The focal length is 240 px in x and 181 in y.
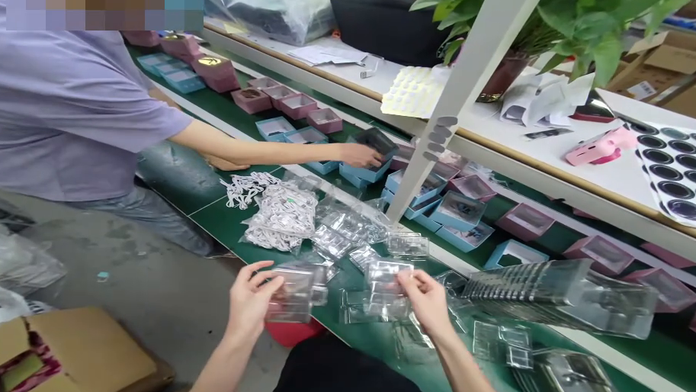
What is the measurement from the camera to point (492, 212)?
0.887 meters

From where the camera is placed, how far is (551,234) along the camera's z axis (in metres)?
0.829

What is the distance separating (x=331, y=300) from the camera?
1.869ft

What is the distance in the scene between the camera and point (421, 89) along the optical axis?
0.490 meters

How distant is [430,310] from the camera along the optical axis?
30.4cm

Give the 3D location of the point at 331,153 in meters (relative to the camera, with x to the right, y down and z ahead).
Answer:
(-0.042, -0.144, 0.655)

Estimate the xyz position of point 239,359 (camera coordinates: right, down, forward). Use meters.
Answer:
(-0.140, 0.278, 0.276)

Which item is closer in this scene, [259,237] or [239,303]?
[239,303]

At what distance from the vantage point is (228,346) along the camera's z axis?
27.5cm

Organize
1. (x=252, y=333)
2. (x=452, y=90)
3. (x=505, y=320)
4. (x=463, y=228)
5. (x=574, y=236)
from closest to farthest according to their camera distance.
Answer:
(x=252, y=333) < (x=452, y=90) < (x=505, y=320) < (x=463, y=228) < (x=574, y=236)

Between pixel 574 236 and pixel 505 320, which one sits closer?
pixel 505 320

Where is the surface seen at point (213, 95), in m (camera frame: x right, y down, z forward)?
(-0.724, -0.707, 1.434)

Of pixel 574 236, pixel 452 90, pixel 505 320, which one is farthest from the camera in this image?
pixel 574 236

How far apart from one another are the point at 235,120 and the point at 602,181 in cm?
155.4

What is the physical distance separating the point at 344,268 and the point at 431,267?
268mm

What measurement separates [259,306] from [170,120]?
48.3 centimetres

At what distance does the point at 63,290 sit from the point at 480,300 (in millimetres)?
2337

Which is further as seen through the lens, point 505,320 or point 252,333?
point 505,320

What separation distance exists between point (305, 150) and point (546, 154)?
49.1cm

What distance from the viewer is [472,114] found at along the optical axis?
0.455m

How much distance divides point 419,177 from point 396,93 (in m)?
0.215

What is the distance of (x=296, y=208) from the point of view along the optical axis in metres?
0.706

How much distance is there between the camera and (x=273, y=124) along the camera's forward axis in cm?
112.9
